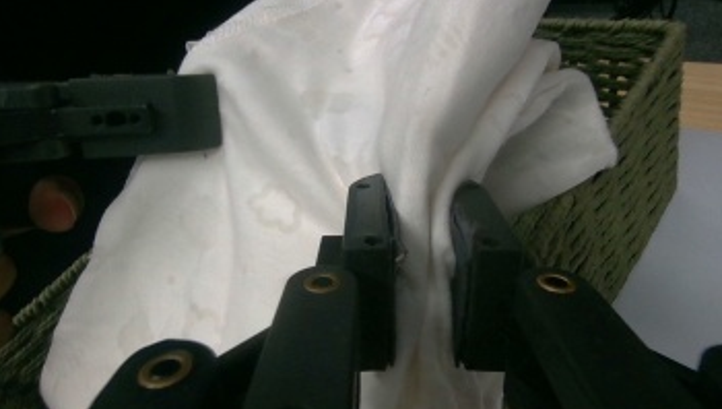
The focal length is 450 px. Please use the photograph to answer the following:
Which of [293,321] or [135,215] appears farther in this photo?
[135,215]

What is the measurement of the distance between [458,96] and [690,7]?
162.3cm

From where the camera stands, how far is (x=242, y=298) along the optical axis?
3.99 inches

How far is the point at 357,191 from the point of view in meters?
0.09

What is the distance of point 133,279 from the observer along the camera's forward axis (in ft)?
0.41

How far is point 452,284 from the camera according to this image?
0.09 meters

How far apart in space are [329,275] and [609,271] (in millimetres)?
213

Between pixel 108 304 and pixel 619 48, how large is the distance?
26.6 centimetres

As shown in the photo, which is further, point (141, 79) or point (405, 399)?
point (141, 79)

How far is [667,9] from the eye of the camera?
1.31m

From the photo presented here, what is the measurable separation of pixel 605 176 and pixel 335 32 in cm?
13.5

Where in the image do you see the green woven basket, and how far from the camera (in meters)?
(624, 75), 0.250 meters

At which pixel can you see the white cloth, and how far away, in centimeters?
(345, 98), 11.6 centimeters

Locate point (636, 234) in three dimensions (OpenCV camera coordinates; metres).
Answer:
(0.155, 0.017, 0.249)

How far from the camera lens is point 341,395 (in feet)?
0.17

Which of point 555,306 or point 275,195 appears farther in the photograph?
point 275,195

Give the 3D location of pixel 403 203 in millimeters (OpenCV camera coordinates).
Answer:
(8, 0, 89)

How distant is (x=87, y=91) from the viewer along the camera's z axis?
128 millimetres

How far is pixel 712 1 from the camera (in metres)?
1.25
